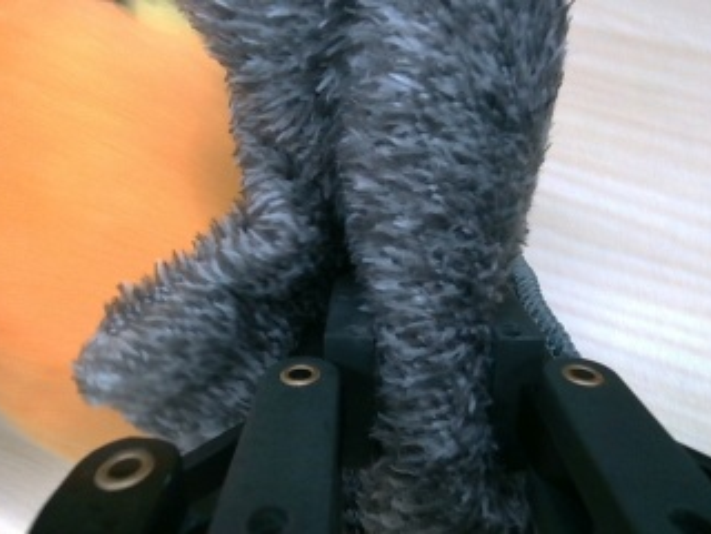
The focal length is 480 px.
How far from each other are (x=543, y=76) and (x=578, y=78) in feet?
0.648

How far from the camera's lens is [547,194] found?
8.18 inches

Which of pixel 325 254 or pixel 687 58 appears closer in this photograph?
pixel 325 254

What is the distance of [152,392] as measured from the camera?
9.4cm

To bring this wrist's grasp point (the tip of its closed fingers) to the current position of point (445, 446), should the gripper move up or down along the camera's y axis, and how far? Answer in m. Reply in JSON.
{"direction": "down", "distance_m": 0.022}

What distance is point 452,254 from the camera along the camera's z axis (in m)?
0.076

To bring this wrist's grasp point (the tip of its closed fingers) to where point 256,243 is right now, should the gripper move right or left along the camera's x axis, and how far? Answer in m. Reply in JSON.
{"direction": "left", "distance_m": 0.030}

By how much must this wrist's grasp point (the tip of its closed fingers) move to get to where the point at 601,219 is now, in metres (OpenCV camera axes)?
(0.092, -0.027, 0.088)

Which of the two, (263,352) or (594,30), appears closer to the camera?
(263,352)

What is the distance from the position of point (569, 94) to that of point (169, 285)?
0.718 ft

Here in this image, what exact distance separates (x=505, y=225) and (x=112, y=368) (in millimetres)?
78

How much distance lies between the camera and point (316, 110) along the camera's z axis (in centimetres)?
8.2

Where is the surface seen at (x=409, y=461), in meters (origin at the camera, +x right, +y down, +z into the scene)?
(0.009, 0.032, 0.078)

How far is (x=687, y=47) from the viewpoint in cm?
24.5

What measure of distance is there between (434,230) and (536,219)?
0.471 ft

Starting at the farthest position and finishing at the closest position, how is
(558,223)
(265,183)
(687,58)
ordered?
1. (687,58)
2. (558,223)
3. (265,183)

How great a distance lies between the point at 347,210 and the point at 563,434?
46 millimetres

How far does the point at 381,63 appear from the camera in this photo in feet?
0.238

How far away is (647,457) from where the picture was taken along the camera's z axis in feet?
0.177

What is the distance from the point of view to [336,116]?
0.080 meters

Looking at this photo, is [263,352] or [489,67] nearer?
[489,67]

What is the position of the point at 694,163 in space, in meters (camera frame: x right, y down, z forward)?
(0.152, -0.046, 0.210)

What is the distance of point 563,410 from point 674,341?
0.142 metres

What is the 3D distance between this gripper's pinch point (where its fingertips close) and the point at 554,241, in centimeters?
11.1

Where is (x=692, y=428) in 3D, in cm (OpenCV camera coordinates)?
(11.5, 5.5, 16.0)

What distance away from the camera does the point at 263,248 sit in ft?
0.289

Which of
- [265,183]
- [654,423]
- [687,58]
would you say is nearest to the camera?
[654,423]
